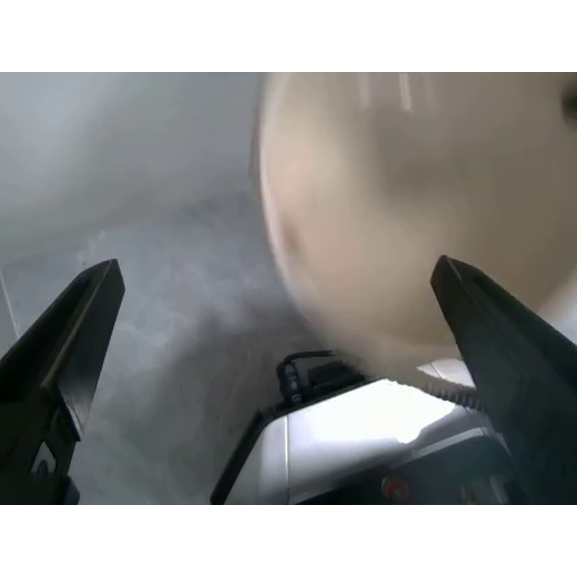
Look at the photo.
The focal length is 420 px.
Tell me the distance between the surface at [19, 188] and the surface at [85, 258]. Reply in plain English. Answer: ~313mm
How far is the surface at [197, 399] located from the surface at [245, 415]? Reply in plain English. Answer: It comes to 84mm.
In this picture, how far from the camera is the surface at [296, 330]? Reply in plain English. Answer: The surface at [296, 330] sits about 732mm away.
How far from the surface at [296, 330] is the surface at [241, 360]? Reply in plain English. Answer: Roughly 108mm.
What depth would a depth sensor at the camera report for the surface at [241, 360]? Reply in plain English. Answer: I'd estimate 711mm.
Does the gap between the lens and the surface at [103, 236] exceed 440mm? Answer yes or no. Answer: yes
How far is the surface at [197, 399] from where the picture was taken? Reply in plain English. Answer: I'd estimate 694mm.
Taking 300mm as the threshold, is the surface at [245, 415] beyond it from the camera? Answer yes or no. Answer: yes
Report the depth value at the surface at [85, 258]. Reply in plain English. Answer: Close to 688mm.
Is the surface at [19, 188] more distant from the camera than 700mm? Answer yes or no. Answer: no
